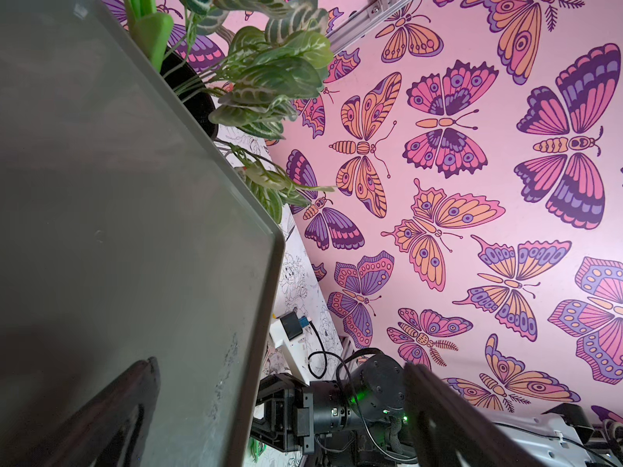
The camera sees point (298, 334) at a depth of 22 inches.
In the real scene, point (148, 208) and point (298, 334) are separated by 19 inches, point to point.
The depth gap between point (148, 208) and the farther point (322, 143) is 23 inches.
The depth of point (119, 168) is 5 inches.
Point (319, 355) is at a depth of 25 inches.
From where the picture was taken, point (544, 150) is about 23 inches away.
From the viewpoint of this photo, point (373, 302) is 30 inches away.
